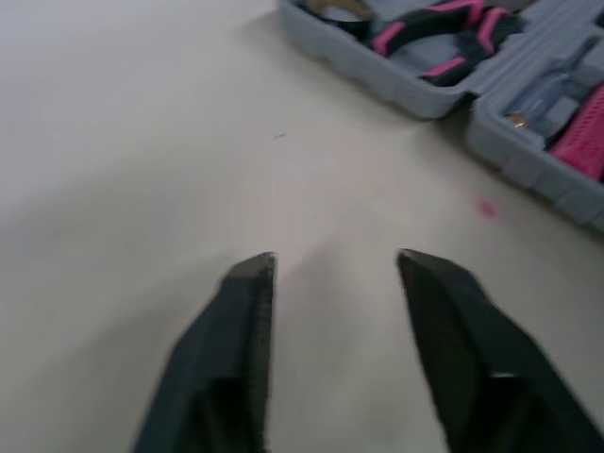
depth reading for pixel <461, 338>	6.4 centimetres.
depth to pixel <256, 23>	20.1 centimetres.
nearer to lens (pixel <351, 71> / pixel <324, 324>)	Pixel <324, 324>.
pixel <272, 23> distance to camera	20.2 centimetres.
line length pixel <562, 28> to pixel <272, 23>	16.7 centimetres.
